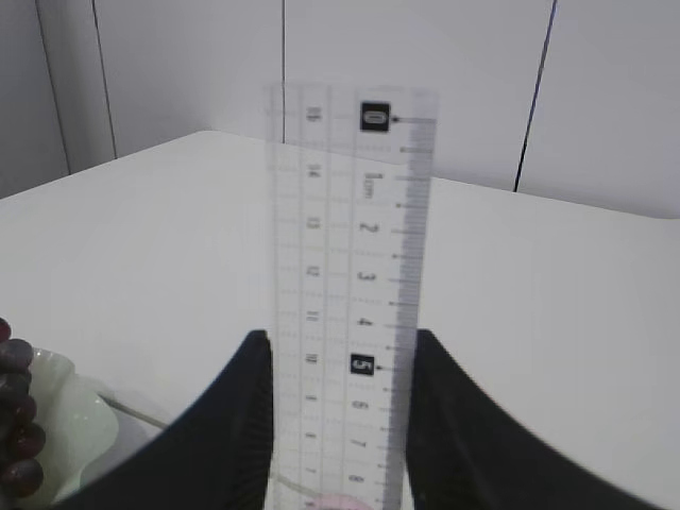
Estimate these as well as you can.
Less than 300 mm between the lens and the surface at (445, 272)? No.
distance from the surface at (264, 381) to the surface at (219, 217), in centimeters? 56.8 cm.
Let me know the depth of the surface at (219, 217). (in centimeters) 64.6 cm.
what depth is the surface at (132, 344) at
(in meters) 0.416 m.
